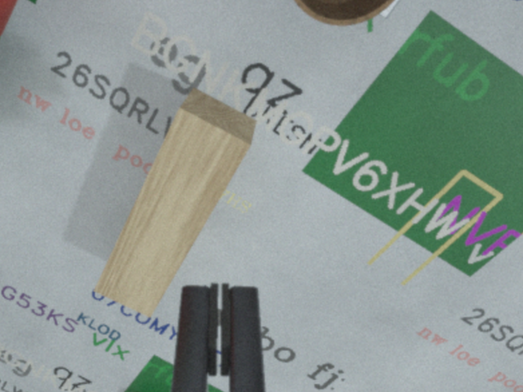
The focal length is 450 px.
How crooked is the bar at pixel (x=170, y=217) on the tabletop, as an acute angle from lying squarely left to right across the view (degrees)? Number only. 61
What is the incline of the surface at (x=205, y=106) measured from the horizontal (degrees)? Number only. 90
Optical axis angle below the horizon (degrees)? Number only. 61
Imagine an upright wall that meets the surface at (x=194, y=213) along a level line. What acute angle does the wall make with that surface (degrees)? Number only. 90
